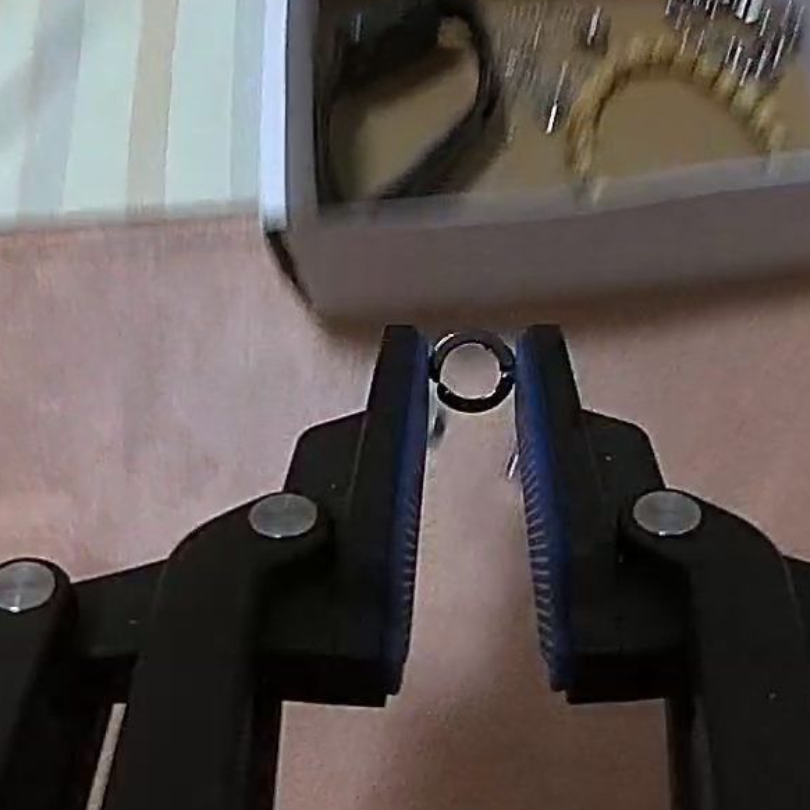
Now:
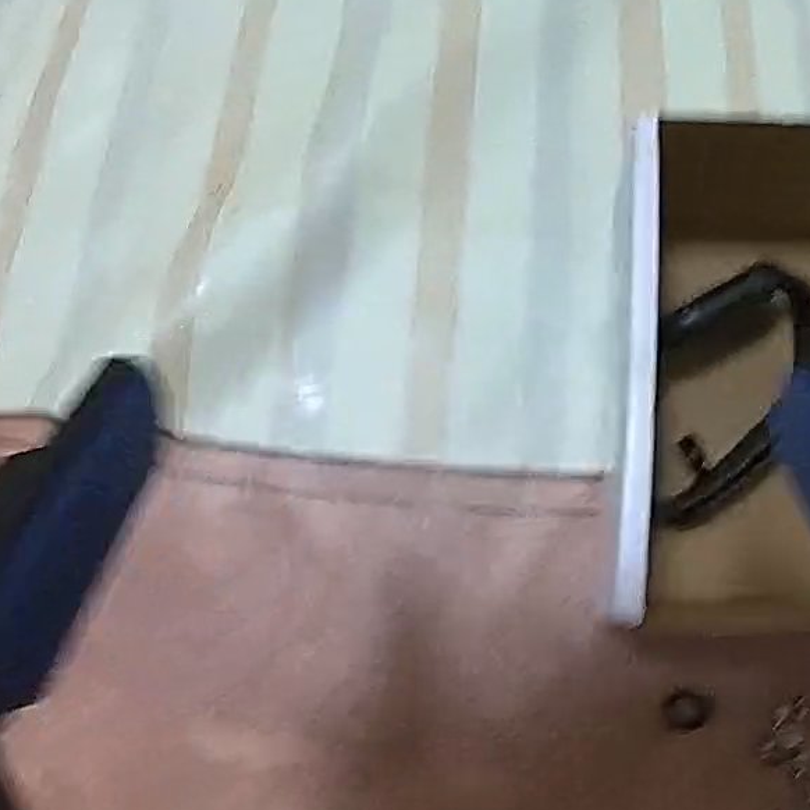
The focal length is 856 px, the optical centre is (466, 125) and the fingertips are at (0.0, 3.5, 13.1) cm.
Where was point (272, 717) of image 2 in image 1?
[24, 468]
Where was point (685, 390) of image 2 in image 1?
[380, 117]
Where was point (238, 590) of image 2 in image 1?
out of view
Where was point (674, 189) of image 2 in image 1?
out of view
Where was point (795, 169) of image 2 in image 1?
out of view
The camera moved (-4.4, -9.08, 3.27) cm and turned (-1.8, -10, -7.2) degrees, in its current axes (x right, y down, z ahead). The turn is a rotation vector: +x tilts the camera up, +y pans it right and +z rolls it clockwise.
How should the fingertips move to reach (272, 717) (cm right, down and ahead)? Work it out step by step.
Match in image 1: (24, 468)
Lens distortion: too large to triangulate
Estimated depth ≈ 19.8 cm
Right of the camera ≈ -5.6 cm
Down from the camera ≈ 17.0 cm
From the fingertips = (right, down, depth) − fingertips = (-5.6, 17.0, 19.8) − (0.0, 3.5, 13.1) = (-5.6, 13.5, 6.7) cm
Between the fingers? no
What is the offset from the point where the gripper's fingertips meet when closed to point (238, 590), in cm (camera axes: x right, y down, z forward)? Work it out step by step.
Match in image 1: out of view, so can't triangulate
Estimated depth ≈ 21.7 cm
Right of the camera ≈ -6.6 cm
Down from the camera ≈ 13.6 cm
From the fingertips = (right, down, depth) − fingertips = (-6.6, 13.6, 21.7) − (0.0, 3.5, 13.1) = (-6.6, 10.1, 8.6) cm
Between the fingers? no
